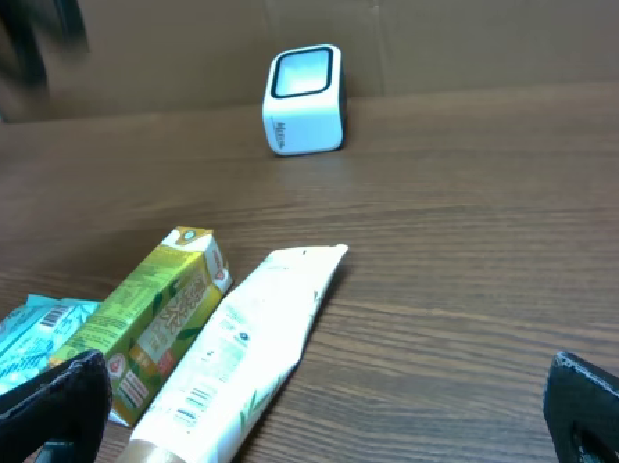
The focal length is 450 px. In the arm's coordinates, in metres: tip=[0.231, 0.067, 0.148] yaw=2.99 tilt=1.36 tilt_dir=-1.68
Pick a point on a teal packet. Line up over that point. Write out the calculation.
Teal packet: at (6, 361)
Going straight down, the gripper lands: below the picture
Gap right in the picture ≈ -0.260 m
Gap up in the picture ≈ 0.133 m
Picture right, in the arm's axes = (cos(yaw), sin(yaw)) = (cos(2.99), sin(2.99)) = (-0.989, 0.151)
Picture up, in the arm's axes = (-sin(yaw), cos(yaw)) = (-0.151, -0.989)
Move = gap right · picture right + gap up · picture up = -0.260 · (-0.989, 0.151) + 0.133 · (-0.151, -0.989) = (0.237, -0.171) m
New position = tip + move = (0.231, 0.067) + (0.237, -0.171) = (0.468, -0.104) m
Distance to move = √(0.237² + (-0.171)²) = 0.292 m
Lined up before moving (within 0.02 m)? 0.292 ≥ 0.02, so no
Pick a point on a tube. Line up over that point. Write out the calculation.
Tube: at (240, 359)
Going straight down, the gripper lands: below the picture
Gap right in the picture ≈ -0.079 m
Gap up in the picture ≈ 0.108 m
Picture right, in the arm's axes = (cos(yaw), sin(yaw)) = (cos(2.99), sin(2.99)) = (-0.989, 0.151)
Picture up, in the arm's axes = (-sin(yaw), cos(yaw)) = (-0.151, -0.989)
Move = gap right · picture right + gap up · picture up = -0.079 · (-0.989, 0.151) + 0.108 · (-0.151, -0.989) = (0.062, -0.119) m
New position = tip + move = (0.231, 0.067) + (0.062, -0.119) = (0.293, -0.052) m
Distance to move = √(0.062² + (-0.119)²) = 0.134 m
Lined up before moving (within 0.02 m)? 0.134 ≥ 0.02, so no
